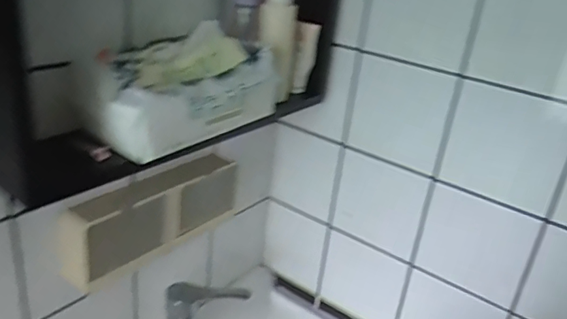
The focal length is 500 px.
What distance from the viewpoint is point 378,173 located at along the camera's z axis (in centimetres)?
75.1

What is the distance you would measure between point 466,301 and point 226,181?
0.389 m

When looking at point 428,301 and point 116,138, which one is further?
point 428,301

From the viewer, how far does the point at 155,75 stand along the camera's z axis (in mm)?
525

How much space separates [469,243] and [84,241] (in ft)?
1.642

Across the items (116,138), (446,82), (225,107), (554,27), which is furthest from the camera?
(554,27)

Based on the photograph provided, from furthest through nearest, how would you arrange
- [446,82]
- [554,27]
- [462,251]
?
[554,27] > [462,251] > [446,82]

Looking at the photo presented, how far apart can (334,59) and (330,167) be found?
0.601 feet

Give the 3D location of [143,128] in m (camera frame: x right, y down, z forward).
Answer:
(-0.133, -0.029, 0.473)

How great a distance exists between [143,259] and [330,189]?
12.84 inches

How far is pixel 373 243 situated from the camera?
80.1 centimetres

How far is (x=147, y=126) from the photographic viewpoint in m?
0.475

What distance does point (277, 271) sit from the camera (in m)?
0.931

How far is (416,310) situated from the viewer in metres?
0.794

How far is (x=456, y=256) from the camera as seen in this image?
0.715 metres

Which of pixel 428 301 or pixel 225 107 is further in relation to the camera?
pixel 428 301

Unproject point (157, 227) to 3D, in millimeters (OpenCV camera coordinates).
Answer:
(-158, 85, 626)

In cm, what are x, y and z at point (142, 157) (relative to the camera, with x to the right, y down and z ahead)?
(-13.8, -0.2, 48.6)

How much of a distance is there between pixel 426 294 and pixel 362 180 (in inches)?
7.91

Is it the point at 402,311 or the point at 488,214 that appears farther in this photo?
the point at 402,311

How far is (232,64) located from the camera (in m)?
0.586

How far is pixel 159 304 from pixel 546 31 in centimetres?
74.4

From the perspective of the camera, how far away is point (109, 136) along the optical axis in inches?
18.97
